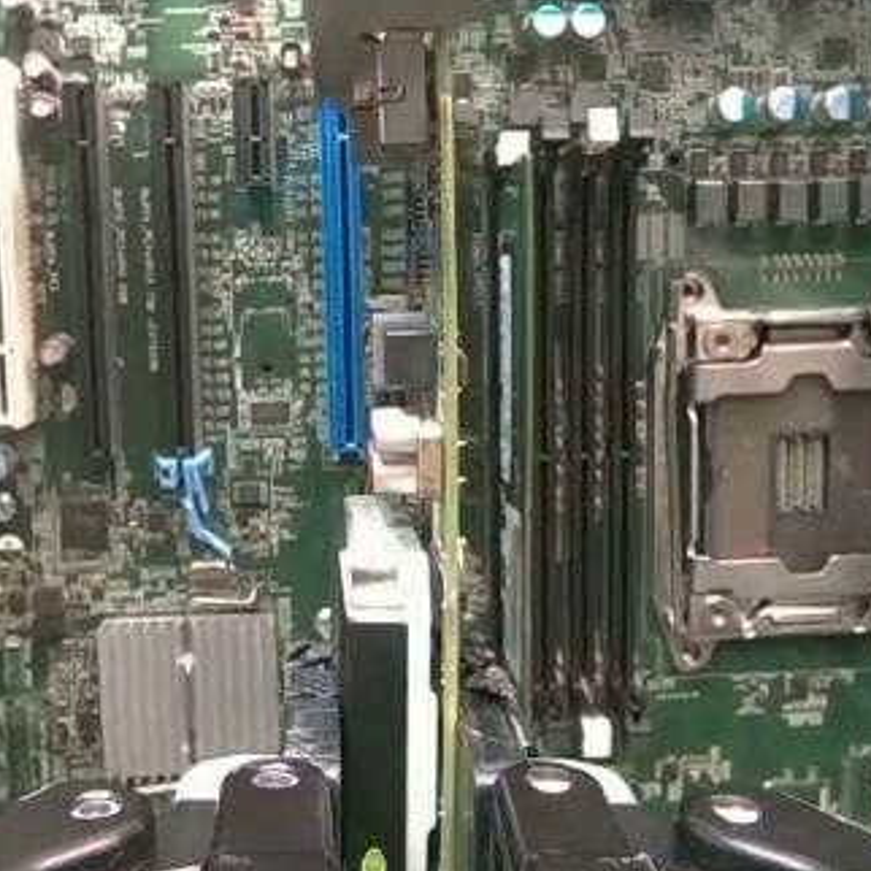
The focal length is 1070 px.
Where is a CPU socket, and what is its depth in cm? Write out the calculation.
Location: (796, 444)
Endpoints: (796, 312), (804, 634)
Size in the image = sqrt((804 - 796)**2 + (634 - 312)**2) = 322 px
Real size ~ 8.3 cm
Depth = focal length * real size / size in the image = 1070 * 8.3 / 322 = 27.6 cm
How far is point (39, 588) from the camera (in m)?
0.269
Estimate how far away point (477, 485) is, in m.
0.269
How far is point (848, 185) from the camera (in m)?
0.259
